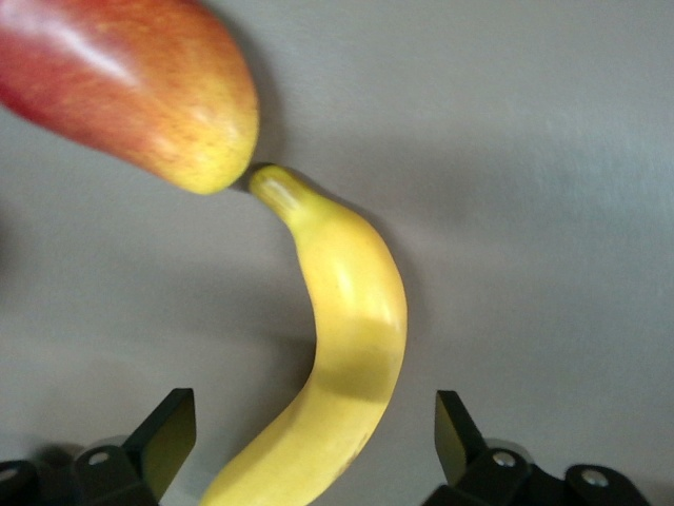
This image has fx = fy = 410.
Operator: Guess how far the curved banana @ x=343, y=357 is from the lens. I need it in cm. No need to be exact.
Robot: 16 cm from the camera.
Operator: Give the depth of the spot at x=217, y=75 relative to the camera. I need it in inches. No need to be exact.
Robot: Looks like 5 in.
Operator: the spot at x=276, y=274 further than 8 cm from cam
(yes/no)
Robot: Yes.
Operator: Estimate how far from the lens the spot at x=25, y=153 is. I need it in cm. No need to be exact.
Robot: It's about 18 cm away.
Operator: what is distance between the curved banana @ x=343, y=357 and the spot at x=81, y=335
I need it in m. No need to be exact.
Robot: They're about 0.14 m apart.
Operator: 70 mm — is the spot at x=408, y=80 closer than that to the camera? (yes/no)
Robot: No.
